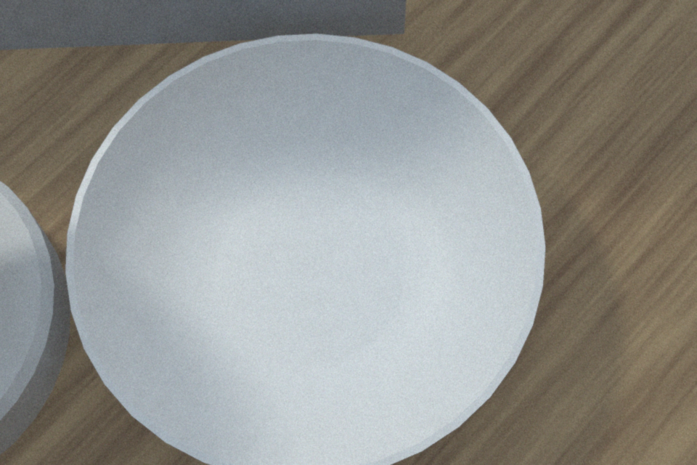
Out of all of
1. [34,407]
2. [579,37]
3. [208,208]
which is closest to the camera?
[34,407]

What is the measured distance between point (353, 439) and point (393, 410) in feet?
0.07

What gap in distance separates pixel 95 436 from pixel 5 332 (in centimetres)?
5.6

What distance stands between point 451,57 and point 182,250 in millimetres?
151

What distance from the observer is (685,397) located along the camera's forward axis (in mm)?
458

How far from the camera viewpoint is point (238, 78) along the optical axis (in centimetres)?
48.2

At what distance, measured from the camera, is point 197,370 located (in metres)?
0.46

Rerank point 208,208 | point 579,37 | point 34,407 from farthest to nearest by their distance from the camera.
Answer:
point 579,37, point 208,208, point 34,407

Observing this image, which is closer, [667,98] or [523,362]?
[523,362]

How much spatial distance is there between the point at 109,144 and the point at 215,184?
0.05 meters

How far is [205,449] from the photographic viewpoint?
0.42m

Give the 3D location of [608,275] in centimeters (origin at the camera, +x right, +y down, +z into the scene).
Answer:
(10.9, 1.8, 47.8)

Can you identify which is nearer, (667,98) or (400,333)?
(400,333)

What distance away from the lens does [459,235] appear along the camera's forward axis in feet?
1.55

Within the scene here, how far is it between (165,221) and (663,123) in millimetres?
223

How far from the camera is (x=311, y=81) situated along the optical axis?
48.7 cm

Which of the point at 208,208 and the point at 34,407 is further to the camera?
the point at 208,208

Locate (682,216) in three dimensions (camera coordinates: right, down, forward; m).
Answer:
(0.143, -0.007, 0.488)

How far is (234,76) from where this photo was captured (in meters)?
0.48

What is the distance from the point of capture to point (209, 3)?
1.629ft

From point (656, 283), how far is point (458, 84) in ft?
0.39

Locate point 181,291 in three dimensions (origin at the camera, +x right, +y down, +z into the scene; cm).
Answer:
(-6.9, 2.5, 47.2)

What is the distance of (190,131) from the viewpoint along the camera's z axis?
48.3 centimetres
